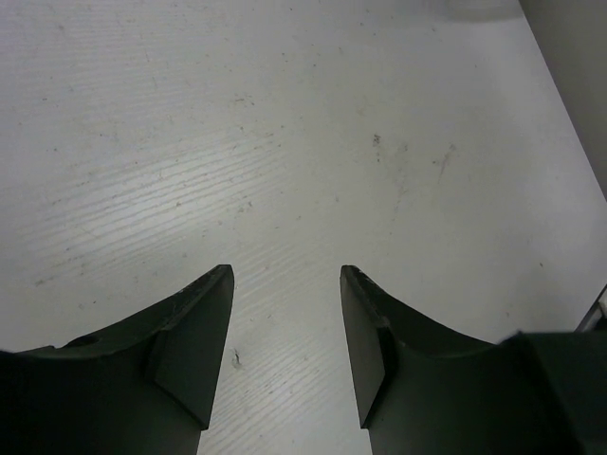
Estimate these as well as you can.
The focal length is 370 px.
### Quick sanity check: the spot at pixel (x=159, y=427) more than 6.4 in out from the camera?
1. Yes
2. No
2.

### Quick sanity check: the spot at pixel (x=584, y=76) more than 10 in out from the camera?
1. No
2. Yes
2.

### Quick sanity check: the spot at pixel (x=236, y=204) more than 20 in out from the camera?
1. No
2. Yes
1.

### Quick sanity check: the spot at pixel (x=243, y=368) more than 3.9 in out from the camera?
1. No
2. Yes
2.

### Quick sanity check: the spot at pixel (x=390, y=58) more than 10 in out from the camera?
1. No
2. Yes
2.

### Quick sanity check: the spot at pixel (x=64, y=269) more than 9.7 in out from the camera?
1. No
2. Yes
1.

